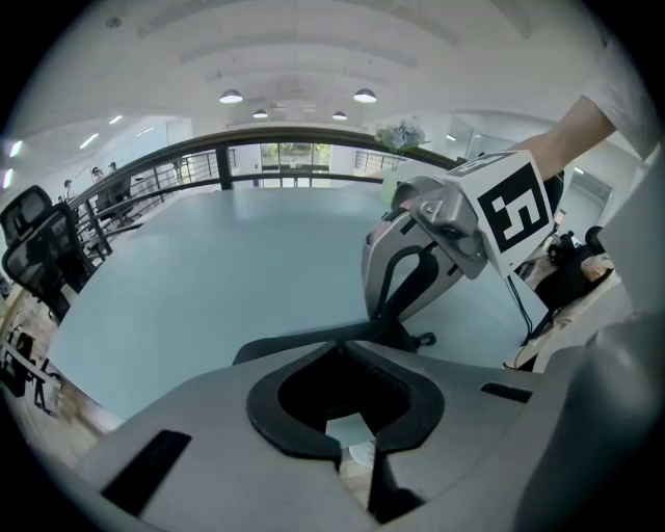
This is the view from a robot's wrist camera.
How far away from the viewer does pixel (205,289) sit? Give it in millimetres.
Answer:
Pixel (205,289) sits about 193mm away.
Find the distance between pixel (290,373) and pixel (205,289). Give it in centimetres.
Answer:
approx 21.9cm
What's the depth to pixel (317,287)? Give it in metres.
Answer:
That's 0.224m.
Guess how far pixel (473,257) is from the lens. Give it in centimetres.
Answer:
It's roughly 11.7cm from the lens.
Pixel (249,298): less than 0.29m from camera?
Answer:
Yes
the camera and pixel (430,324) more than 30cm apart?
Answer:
No
